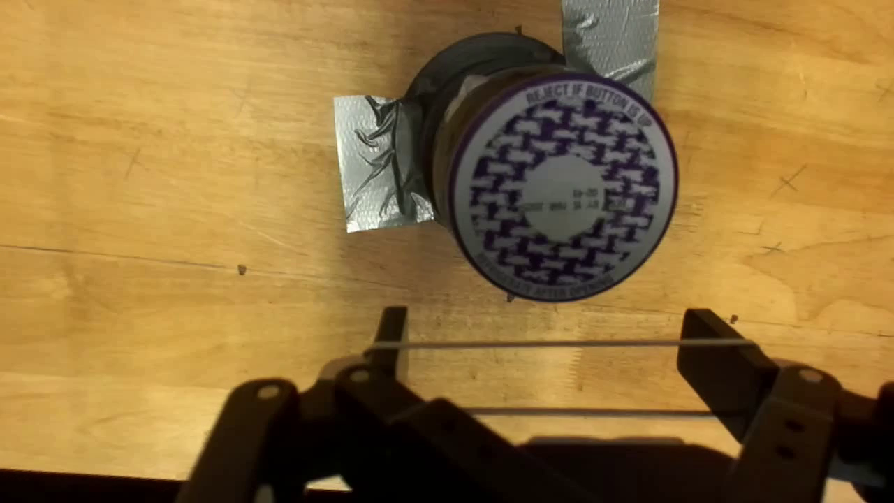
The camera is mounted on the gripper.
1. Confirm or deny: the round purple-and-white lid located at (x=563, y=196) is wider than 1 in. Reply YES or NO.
YES
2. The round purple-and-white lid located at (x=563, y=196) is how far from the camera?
5.6 in
